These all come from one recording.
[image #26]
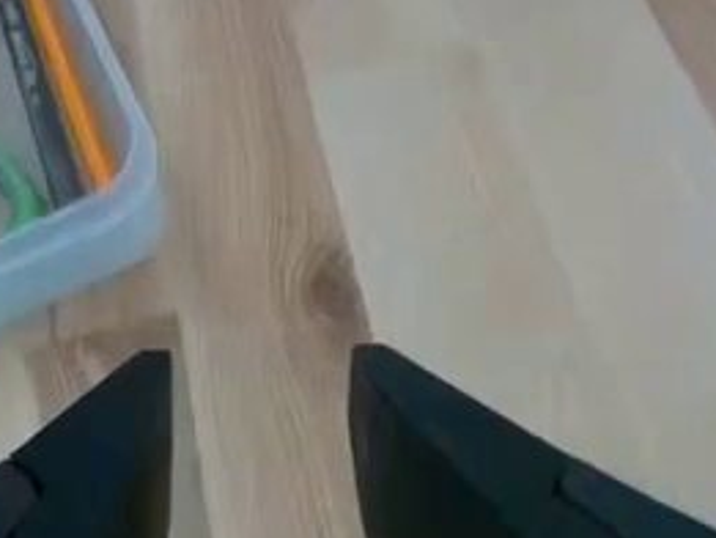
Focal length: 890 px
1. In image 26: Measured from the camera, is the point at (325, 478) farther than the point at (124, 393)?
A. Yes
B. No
A
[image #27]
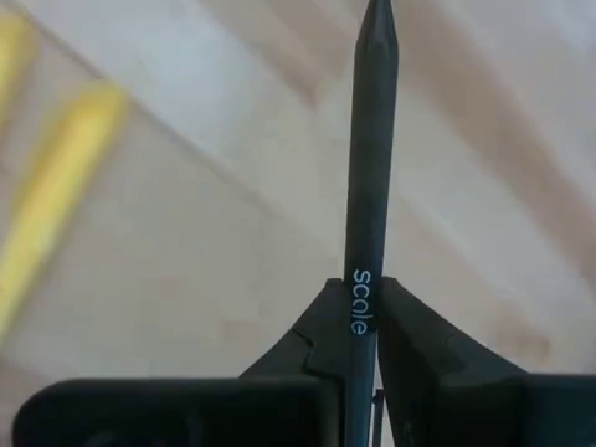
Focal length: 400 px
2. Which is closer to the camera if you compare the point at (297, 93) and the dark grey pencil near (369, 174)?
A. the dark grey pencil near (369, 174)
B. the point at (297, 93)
A
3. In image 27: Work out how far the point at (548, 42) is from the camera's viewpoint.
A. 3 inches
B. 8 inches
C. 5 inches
B
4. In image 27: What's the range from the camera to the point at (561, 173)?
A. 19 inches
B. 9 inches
B
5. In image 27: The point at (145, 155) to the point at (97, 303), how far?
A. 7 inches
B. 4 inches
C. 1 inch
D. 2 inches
D
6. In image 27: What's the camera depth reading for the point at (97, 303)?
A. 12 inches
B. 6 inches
B
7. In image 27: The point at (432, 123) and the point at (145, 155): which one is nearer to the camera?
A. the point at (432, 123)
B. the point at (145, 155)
B
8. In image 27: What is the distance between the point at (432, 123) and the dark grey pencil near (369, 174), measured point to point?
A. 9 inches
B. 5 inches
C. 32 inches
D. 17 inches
B
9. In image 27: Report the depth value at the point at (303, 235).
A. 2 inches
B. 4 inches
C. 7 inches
C
